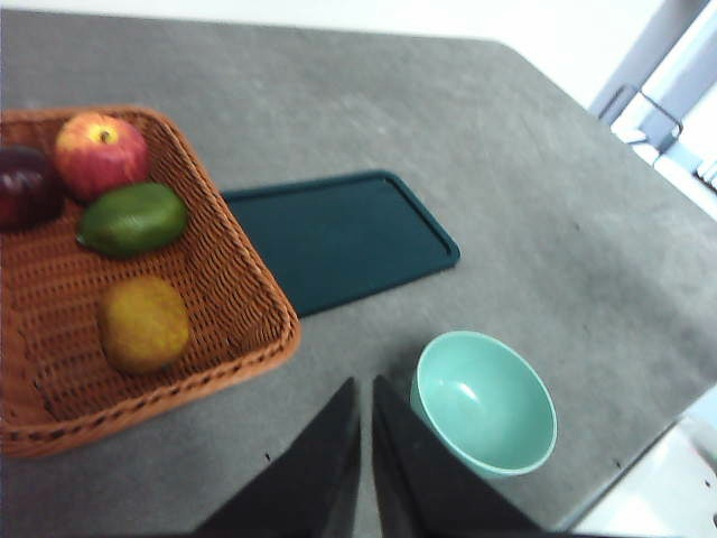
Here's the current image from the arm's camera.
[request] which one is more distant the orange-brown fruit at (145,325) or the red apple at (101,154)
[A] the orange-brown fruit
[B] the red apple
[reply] [B] the red apple
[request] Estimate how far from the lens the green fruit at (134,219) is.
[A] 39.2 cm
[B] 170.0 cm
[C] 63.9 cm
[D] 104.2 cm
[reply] [A] 39.2 cm
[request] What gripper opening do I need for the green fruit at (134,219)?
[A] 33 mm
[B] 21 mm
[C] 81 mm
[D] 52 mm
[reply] [D] 52 mm
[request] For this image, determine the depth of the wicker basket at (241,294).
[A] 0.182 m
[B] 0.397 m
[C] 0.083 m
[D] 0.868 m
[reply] [B] 0.397 m
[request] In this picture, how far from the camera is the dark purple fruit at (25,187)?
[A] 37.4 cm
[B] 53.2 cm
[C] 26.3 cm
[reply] [A] 37.4 cm
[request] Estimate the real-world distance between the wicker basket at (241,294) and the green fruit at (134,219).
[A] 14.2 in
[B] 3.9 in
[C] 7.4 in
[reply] [B] 3.9 in
